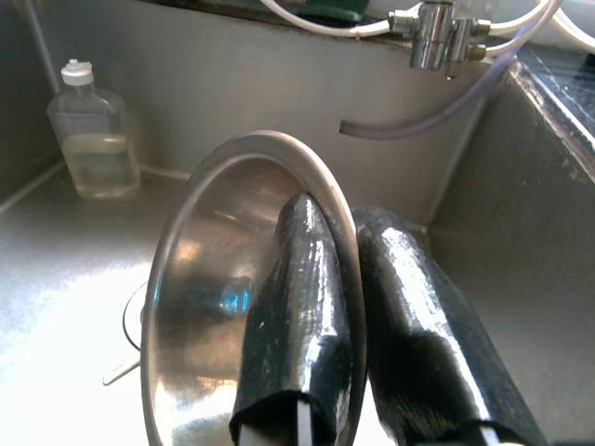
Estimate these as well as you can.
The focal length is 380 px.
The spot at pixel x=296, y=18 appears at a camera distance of 14 inches.
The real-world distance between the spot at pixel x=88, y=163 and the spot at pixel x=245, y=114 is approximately 8 inches.
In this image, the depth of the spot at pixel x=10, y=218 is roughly 18 inches.
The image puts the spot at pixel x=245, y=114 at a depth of 19 inches.
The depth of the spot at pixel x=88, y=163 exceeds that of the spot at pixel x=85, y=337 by 4 inches.
